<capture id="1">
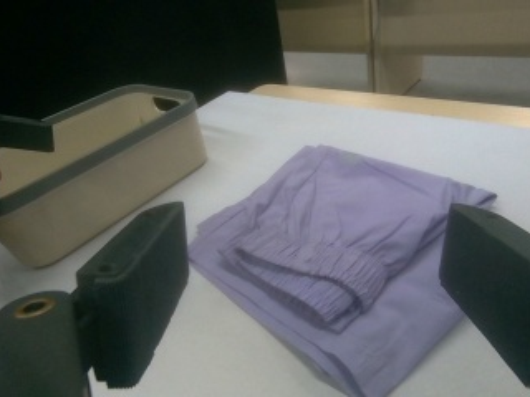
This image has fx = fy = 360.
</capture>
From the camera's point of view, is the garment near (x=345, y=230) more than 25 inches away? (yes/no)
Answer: No.
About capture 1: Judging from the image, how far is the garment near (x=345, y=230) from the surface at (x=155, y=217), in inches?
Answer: Roughly 9.3 inches.
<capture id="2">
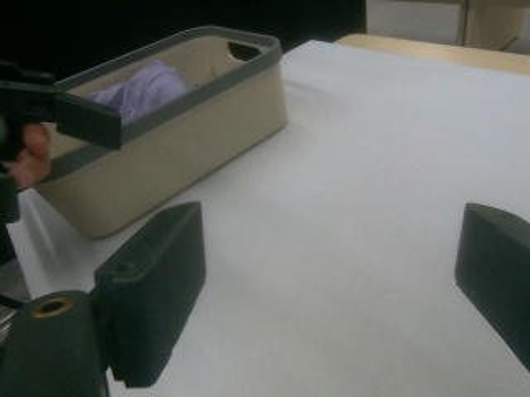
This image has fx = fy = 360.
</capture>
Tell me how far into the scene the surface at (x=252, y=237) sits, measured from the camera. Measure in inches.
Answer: Roughly 11.6 inches.
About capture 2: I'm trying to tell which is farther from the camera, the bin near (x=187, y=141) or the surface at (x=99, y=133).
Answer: The bin near (x=187, y=141).
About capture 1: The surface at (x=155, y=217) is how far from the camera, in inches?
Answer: Roughly 3.5 inches.
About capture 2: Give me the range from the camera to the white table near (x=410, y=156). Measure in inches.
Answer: Roughly 12.5 inches.
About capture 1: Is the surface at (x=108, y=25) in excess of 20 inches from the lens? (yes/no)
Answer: Yes.
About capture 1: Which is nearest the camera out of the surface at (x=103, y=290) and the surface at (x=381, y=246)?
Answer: The surface at (x=103, y=290).
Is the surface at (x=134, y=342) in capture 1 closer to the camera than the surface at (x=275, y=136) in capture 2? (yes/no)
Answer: Yes.
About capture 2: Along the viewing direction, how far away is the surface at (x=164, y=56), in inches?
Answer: Roughly 18.7 inches.
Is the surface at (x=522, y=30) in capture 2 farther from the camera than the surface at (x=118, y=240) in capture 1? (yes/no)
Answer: Yes.
